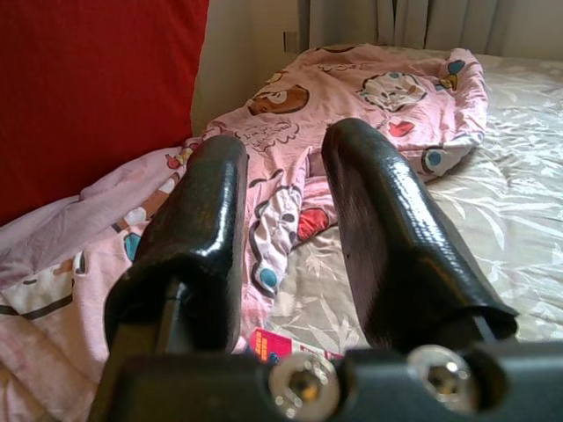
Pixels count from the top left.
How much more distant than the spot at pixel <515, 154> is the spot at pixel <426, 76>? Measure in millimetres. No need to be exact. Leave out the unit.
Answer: 279
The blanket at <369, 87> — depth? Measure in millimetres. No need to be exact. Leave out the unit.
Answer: 1026
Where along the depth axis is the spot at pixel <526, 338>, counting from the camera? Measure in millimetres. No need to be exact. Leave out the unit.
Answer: 458
